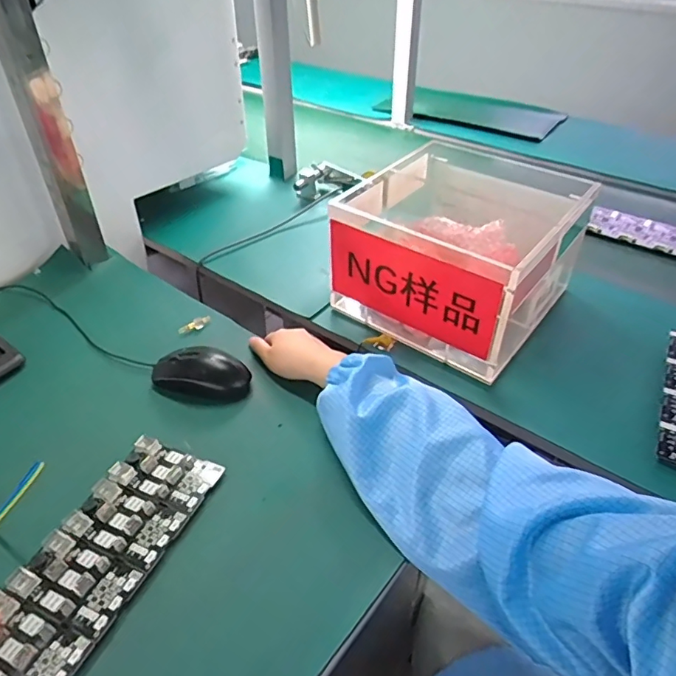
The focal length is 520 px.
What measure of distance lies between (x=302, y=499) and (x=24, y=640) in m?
0.235

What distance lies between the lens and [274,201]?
3.325 feet

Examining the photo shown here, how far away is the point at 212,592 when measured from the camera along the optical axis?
1.432ft

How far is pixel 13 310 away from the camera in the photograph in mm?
679

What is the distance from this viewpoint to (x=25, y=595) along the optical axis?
1.365 ft

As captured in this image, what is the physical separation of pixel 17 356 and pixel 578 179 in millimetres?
1118

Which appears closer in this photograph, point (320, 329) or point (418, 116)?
point (320, 329)

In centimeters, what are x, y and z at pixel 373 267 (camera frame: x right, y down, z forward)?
(4.4, -8.8, 65.6)

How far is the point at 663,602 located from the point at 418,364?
403 millimetres

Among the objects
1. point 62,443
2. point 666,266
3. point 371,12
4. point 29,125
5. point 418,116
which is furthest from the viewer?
point 418,116

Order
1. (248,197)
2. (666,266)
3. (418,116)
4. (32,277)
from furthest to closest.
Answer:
(418,116) > (248,197) > (666,266) > (32,277)

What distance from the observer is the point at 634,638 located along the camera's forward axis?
0.946ft

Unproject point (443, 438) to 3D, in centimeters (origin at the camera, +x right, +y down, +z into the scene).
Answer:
(9.3, 8.9, 46.4)

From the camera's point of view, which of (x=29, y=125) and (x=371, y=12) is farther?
(x=371, y=12)

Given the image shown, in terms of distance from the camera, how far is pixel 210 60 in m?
0.887

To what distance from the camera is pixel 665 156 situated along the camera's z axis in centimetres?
100.4

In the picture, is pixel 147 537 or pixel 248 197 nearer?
pixel 147 537

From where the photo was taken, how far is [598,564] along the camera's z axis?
1.023ft

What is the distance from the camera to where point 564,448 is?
1.864ft

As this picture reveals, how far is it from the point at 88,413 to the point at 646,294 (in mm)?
754

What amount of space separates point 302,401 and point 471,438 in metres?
0.193

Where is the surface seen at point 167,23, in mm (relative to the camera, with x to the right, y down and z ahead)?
(-264, -488, 811)

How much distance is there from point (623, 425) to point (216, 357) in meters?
0.462
